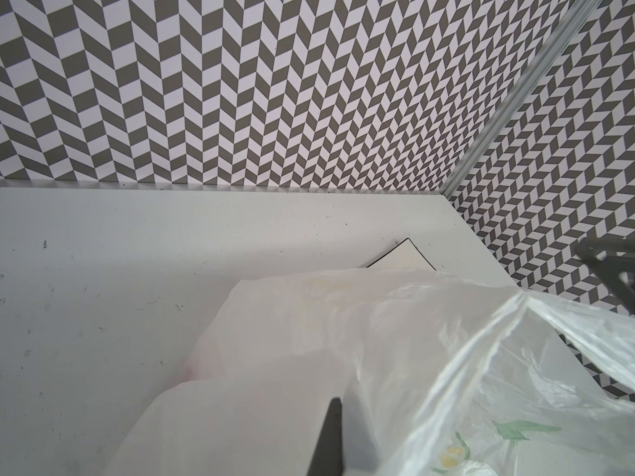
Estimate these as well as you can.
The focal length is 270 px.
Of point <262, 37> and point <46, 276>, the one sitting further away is point <262, 37>.
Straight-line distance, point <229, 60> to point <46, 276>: 0.347 meters.
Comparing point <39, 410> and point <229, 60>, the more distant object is point <229, 60>.
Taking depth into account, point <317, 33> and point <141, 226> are 0.379 meters apart.
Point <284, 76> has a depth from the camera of 0.448 meters.
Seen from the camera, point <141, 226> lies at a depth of 0.409 meters.
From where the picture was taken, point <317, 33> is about 0.425 meters away.
